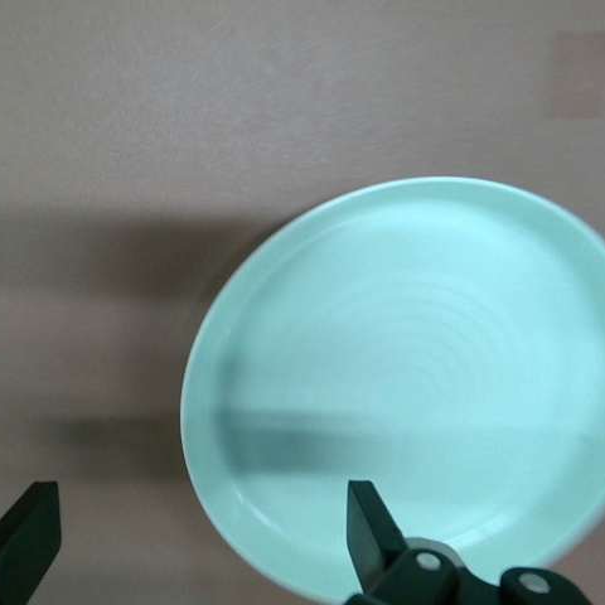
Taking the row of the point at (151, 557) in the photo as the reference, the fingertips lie above it.
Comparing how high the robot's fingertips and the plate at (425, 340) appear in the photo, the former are lower.
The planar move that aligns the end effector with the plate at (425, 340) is 0.087 metres to the right and 0.046 metres up.
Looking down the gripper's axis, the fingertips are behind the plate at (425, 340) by 0.037 metres.
